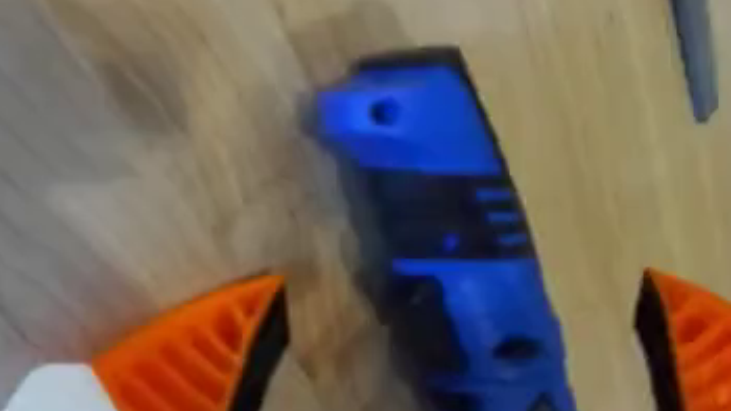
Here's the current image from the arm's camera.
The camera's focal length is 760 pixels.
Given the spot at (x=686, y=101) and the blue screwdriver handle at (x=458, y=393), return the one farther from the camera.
the spot at (x=686, y=101)
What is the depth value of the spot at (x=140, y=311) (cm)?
18.4cm
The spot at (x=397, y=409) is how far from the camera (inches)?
9.7in
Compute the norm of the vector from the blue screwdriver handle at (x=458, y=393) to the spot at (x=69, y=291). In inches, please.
4.3in
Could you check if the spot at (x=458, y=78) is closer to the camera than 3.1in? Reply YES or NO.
NO
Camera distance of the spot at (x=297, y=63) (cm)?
20.2cm
